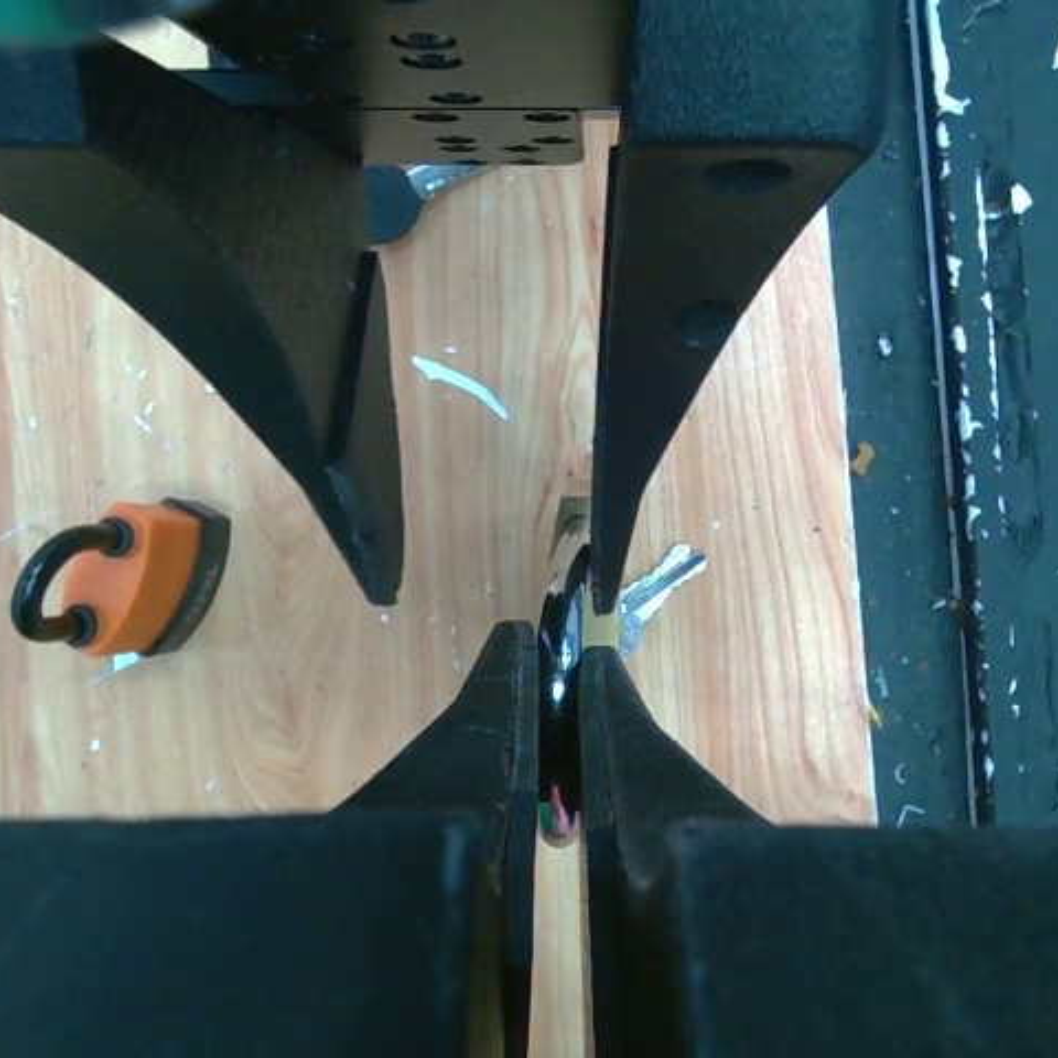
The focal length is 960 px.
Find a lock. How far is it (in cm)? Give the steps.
Position in the image: (146, 560)
Edge pixels: (120, 503), (120, 653)
Size in pixels = 653 - 503 = 150 px
Real size ≈ 4.2 cm
Distance from the camera = focal length * real size / size in pixels = 960 * 4.2 / 150 = 26.9 cm
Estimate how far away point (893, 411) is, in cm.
27.7
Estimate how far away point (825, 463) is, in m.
0.271
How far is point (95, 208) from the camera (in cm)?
8.8
